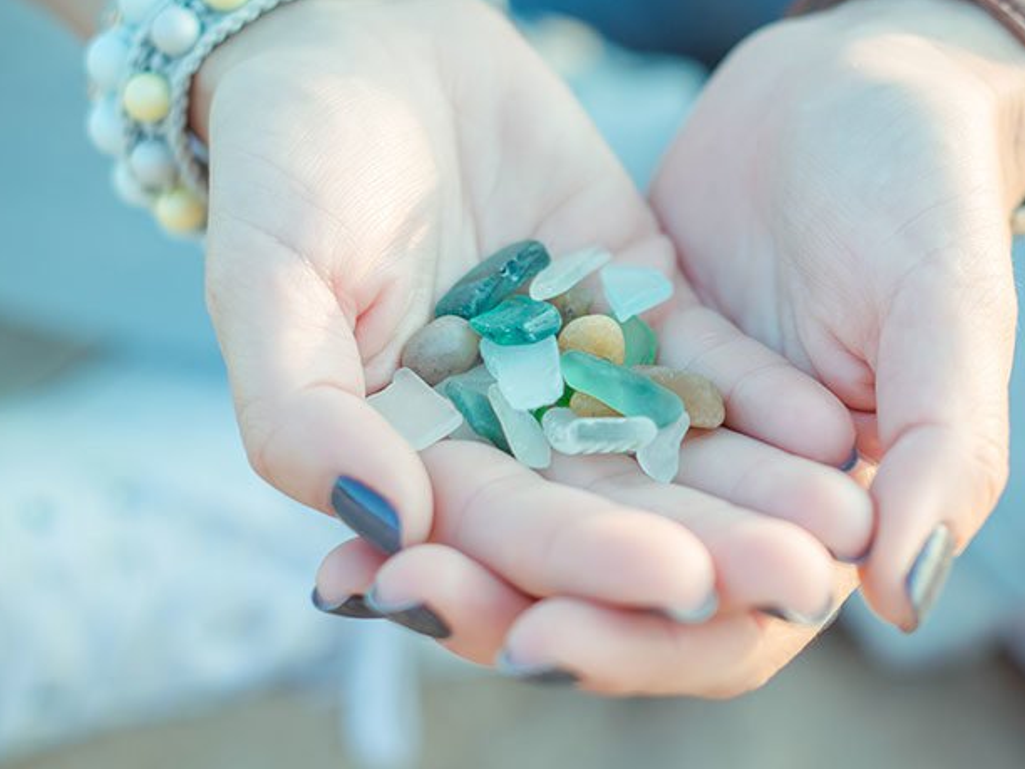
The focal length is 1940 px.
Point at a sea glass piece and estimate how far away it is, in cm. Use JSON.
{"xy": [622, 389], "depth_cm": 33.4}
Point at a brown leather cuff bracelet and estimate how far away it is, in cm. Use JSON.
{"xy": [1015, 9], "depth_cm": 37.4}
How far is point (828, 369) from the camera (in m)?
0.34
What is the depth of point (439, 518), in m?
0.31
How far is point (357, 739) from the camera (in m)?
0.48
